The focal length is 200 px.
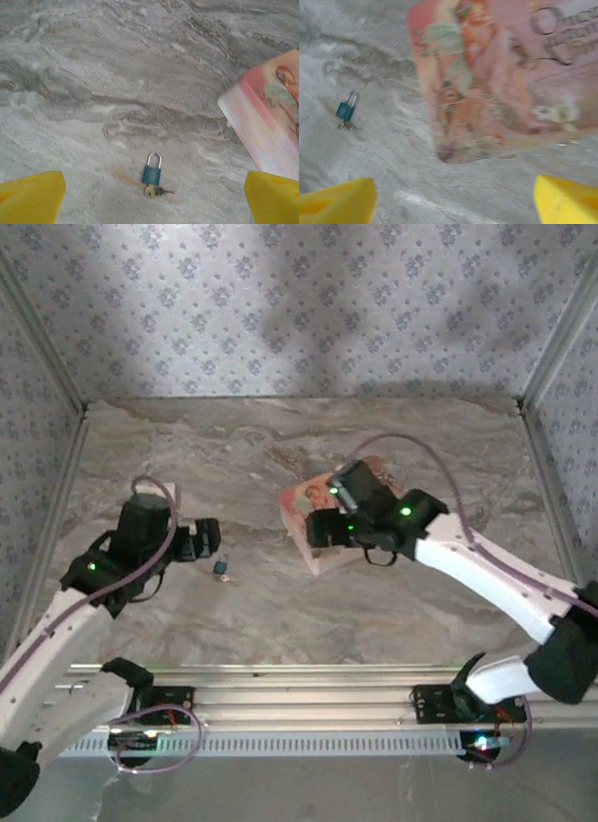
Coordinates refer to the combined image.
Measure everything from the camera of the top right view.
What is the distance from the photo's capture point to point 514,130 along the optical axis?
0.177m

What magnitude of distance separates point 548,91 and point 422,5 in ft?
0.524

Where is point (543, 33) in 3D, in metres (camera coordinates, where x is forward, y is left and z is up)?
(0.178, -0.088, 0.073)

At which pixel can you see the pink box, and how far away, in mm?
(492, 72), 187 mm

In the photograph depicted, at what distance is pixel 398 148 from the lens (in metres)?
0.299

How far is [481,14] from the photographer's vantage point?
0.194m

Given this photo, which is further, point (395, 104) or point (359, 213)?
point (395, 104)

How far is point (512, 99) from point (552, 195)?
11.4 cm

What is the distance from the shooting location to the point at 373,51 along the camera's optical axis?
12.85 inches

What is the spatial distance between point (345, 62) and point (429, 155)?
8.61 inches

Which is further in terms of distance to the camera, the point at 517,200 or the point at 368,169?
the point at 368,169

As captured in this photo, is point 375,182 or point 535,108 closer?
point 535,108

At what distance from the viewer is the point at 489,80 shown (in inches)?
7.35

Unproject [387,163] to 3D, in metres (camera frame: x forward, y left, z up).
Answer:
(0.302, 0.094, -0.080)

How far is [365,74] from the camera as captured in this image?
32.6cm

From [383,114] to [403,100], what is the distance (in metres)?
0.041

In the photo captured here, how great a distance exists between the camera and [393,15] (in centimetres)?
32.3

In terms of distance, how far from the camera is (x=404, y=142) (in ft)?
0.974
